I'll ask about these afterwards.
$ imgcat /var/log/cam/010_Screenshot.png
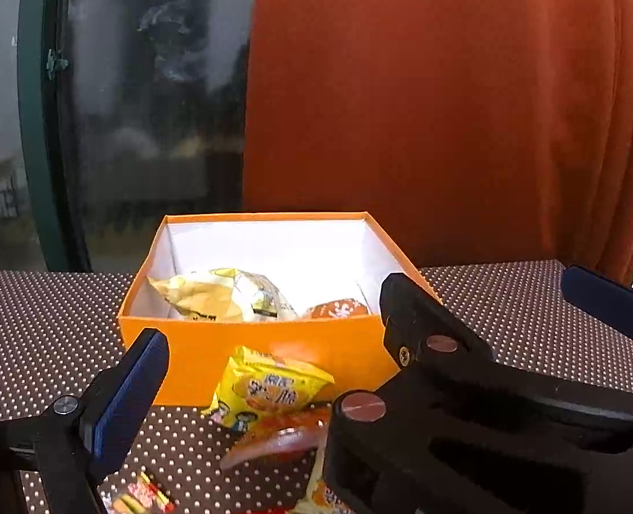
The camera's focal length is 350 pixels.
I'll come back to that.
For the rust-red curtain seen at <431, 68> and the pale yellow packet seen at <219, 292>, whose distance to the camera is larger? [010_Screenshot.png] The rust-red curtain
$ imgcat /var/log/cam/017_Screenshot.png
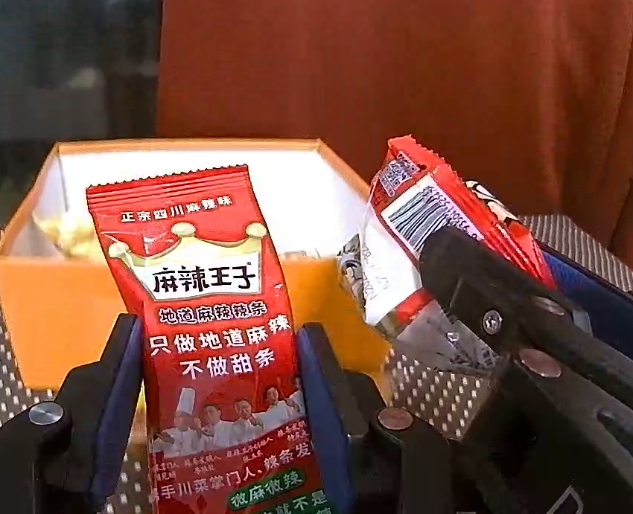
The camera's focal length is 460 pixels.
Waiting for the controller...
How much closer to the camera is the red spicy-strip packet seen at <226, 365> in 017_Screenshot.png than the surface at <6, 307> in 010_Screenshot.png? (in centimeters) 21.4 centimeters
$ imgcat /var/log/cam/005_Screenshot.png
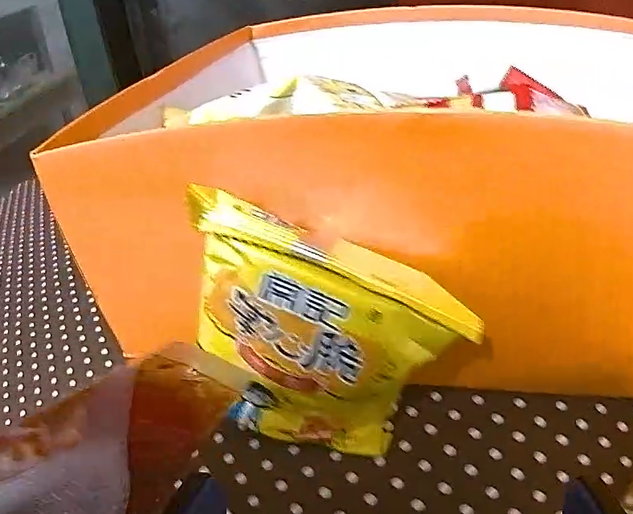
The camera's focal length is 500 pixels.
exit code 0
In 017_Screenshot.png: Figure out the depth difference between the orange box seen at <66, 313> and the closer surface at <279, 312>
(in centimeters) 10.6 centimeters
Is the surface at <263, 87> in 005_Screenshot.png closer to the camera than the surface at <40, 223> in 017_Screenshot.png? Yes
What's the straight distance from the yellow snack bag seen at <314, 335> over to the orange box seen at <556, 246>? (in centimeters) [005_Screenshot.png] 6.9 centimeters
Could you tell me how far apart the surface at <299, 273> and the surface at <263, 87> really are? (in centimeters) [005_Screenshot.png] 10.7 centimeters
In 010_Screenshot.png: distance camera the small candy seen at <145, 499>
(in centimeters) 18.1 centimeters
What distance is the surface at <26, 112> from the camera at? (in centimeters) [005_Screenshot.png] 69.6 centimeters
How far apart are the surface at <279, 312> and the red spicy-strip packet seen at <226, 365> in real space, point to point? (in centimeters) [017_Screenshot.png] 2.0 centimeters
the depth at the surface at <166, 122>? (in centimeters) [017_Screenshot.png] 40.1 centimeters
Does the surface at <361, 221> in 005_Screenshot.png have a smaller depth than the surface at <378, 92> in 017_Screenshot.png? Yes
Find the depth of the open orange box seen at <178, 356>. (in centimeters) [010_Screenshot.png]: 23.9 centimeters
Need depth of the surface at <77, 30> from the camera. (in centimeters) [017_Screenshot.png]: 46.1 centimeters
